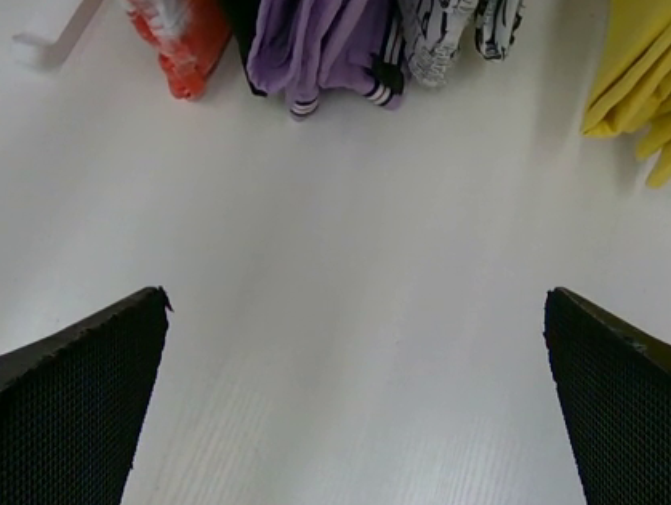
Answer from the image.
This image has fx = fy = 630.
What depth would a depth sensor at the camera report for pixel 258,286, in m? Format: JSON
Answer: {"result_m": 0.444}
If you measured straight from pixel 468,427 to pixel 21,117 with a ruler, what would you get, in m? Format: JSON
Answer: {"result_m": 0.398}
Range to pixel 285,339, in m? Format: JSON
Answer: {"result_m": 0.433}
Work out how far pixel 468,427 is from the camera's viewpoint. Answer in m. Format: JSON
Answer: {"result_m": 0.415}
